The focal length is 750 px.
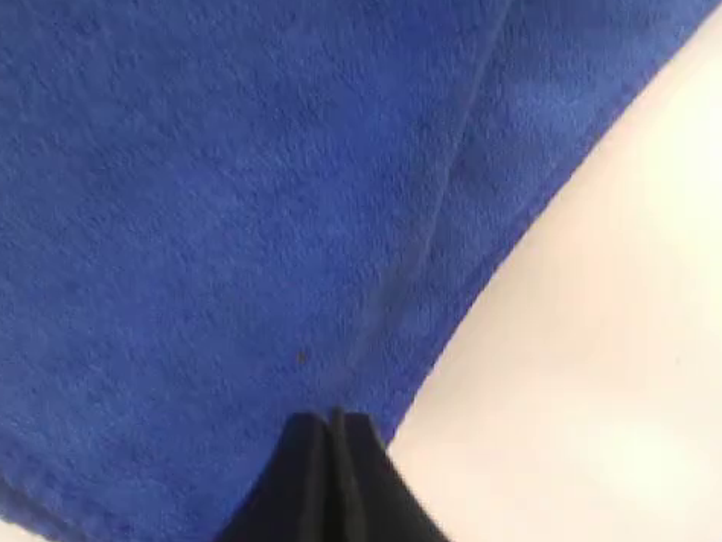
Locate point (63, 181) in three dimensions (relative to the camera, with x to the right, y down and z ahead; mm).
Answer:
(-54, -16, 133)

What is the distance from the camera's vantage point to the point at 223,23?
13.9 cm

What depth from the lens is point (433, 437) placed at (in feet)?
0.636

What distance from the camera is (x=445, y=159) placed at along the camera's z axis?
16.8 centimetres

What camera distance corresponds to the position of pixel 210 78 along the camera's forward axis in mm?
141

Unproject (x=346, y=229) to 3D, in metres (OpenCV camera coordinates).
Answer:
(-0.003, -0.009, 0.162)

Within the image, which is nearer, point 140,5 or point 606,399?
point 140,5

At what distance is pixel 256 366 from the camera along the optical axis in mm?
162

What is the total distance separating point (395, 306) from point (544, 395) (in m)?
0.064

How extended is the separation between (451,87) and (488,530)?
5.02 inches

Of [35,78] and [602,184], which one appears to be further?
[602,184]

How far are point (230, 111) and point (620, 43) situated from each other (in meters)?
0.101

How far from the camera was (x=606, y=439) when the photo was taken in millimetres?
238

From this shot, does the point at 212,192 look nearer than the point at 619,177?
Yes

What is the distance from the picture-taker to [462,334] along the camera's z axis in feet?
0.622

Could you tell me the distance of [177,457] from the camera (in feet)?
0.519

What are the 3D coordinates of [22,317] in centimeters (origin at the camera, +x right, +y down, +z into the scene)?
(-6.2, 0.9, 13.5)

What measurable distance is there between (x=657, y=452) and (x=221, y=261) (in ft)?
0.572

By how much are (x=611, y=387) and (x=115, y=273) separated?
15.5 centimetres

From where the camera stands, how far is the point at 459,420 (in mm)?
198
